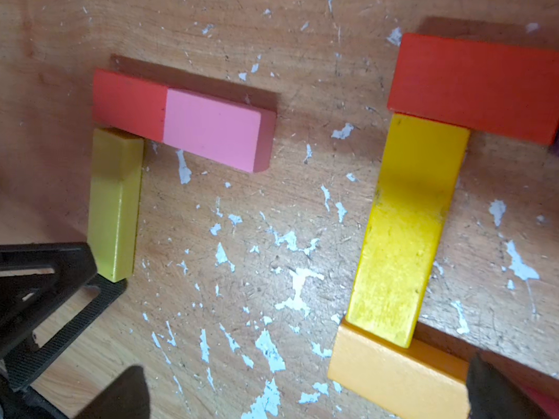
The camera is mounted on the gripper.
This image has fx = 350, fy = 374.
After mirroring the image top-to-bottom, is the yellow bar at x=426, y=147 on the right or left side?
Right.
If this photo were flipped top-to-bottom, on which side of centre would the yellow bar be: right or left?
Right.
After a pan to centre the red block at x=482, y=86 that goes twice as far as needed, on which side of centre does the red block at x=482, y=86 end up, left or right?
Left.
